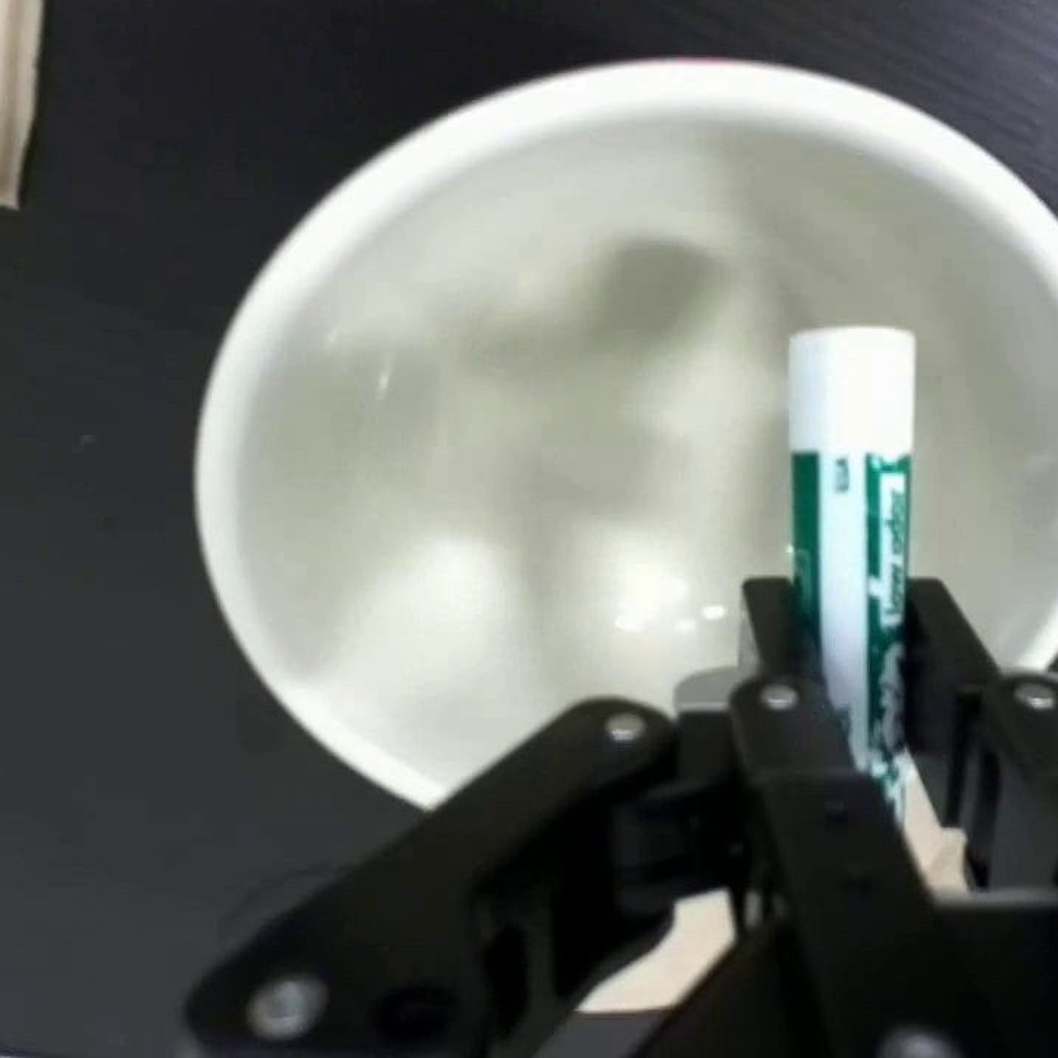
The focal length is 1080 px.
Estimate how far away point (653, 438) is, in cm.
19.8
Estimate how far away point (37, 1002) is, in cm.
28.6
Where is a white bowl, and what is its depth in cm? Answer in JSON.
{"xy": [495, 423], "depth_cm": 18.6}
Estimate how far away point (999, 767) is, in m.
0.117
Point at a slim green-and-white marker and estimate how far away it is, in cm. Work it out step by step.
Pixel: (854, 362)
Edge pixels: (794, 573), (905, 573)
Apparent size = 905 - 794 = 111 px
Physical size ≈ 1.5 cm
Depth = focal length · physical size / apparent size = 1080 · 1.5 / 111 = 14.6 cm
